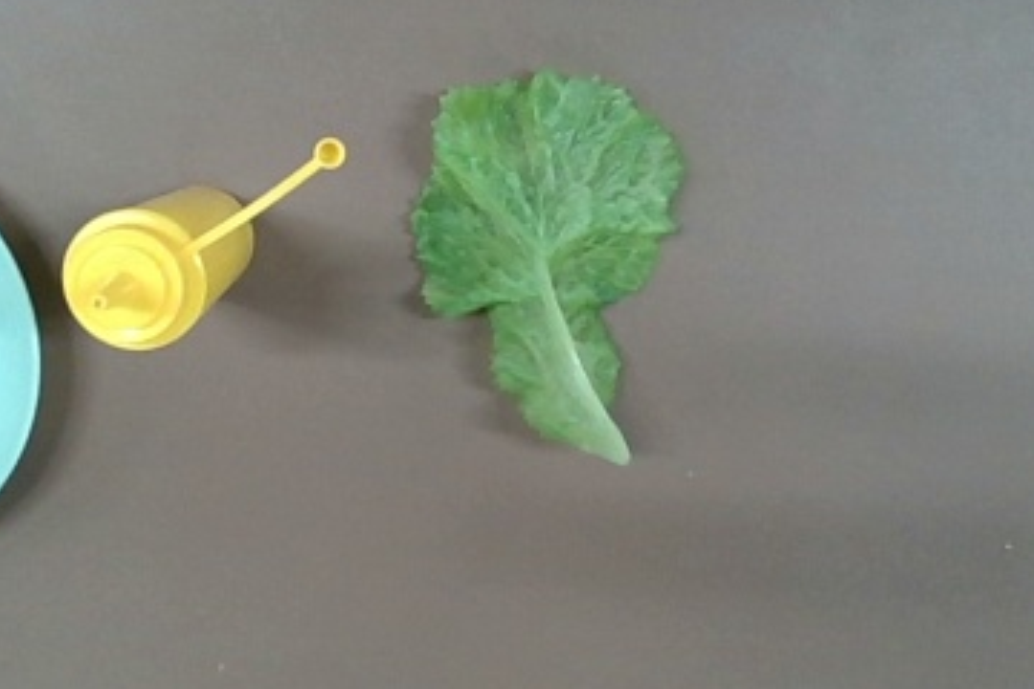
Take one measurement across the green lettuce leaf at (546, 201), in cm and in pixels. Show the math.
True size: about 14.1 cm
Edge pixels: (509, 396), (571, 77)
Size in pixels = sqrt((571 - 509)^2 + (396 - 77)^2) = 325 px
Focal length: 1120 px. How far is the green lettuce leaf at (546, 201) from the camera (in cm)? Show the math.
Distance from the camera = focal length * true size / size in pixels = 1120 * 14.1 / 325 = 48.6 cm
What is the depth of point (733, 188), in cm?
49.1
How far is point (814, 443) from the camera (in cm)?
50.9
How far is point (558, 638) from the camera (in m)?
0.529
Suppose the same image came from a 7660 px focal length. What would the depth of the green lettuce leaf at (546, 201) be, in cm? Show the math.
Distance from the camera = focal length * true size / size in pixels = 7660 * 14.1 / 325 = 332.3 cm
